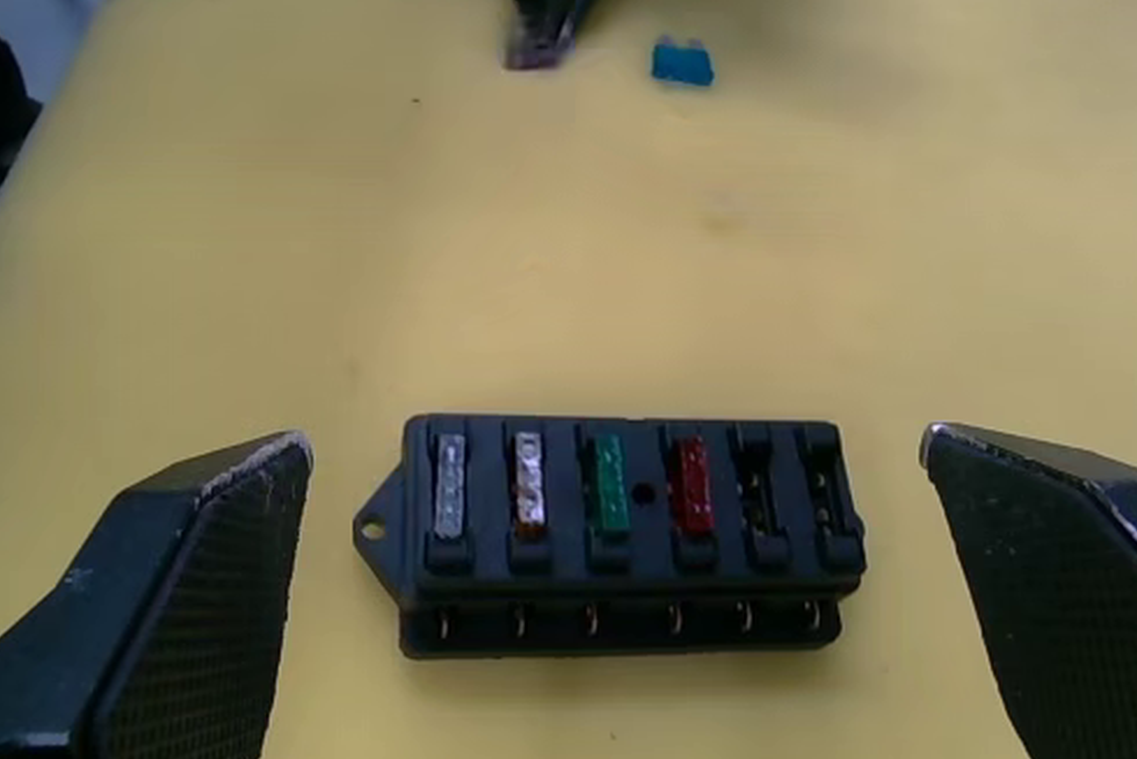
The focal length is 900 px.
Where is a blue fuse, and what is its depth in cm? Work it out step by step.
Pixel: (674, 63)
Edge pixels: (652, 60), (710, 64)
Size in pixels = sqrt((710 - 652)^2 + (64 - 60)^2) = 58 px
Actual size ≈ 1.8 cm
Distance = focal length * actual size / size in pixels = 900 * 1.8 / 58 = 27.9 cm
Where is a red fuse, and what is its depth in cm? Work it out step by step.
Pixel: (690, 458)
Edge pixels: (684, 440), (695, 537)
Size in pixels = sqrt((695 - 684)^2 + (537 - 440)^2) = 98 px
Actual size ≈ 2.0 cm
Distance = focal length * actual size / size in pixels = 900 * 2.0 / 98 = 18.4 cm
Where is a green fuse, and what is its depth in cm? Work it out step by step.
Pixel: (609, 488)
Edge pixels: (604, 434), (613, 534)
Size in pixels = sqrt((613 - 604)^2 + (534 - 434)^2) = 100 px
Actual size ≈ 2.0 cm
Distance = focal length * actual size / size in pixels = 900 * 2.0 / 100 = 18.0 cm
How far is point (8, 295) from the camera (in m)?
0.209
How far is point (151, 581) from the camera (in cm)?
6.5
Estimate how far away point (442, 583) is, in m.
0.165
